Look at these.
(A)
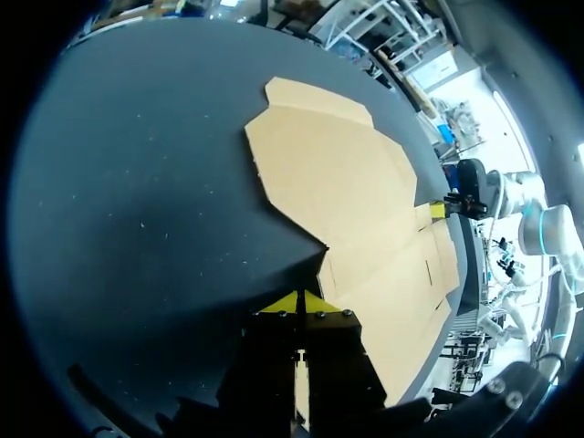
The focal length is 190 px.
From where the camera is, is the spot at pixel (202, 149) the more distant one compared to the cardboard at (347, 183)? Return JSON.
{"result": false}

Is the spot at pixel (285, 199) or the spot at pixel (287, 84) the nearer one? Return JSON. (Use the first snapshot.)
{"result": "spot at pixel (285, 199)"}

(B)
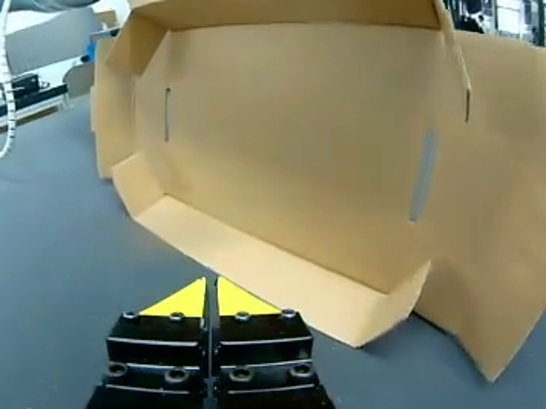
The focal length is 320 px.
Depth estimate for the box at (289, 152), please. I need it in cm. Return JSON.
{"result_cm": 18.2}

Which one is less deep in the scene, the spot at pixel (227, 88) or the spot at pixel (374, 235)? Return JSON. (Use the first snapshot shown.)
{"result": "spot at pixel (227, 88)"}

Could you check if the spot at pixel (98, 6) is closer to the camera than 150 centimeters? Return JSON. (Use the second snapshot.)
{"result": false}

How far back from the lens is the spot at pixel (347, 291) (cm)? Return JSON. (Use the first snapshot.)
{"result_cm": 14.6}

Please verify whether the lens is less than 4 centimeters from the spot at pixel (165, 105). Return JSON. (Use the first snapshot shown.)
{"result": false}

